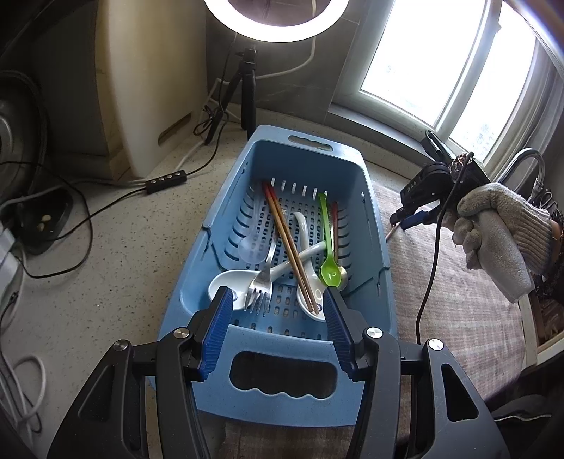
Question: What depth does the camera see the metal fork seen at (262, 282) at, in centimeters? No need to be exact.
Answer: ~22 centimeters

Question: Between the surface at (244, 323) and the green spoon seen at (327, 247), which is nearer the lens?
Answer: the surface at (244, 323)

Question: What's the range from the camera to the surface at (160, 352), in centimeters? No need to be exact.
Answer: ~6 centimeters

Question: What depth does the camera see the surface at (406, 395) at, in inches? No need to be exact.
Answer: ~6 inches

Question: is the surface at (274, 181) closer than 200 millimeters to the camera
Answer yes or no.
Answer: no

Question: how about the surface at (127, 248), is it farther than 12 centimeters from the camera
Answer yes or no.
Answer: yes

